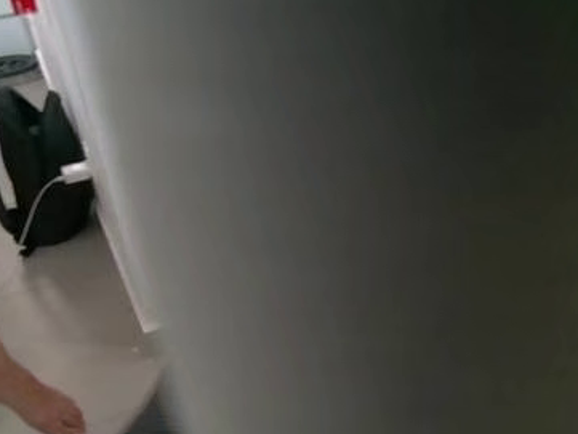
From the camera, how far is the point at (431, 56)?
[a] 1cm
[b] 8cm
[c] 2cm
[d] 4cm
[d]
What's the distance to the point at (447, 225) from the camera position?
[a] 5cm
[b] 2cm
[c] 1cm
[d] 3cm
[a]
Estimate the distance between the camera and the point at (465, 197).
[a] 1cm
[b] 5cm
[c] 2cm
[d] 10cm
[b]
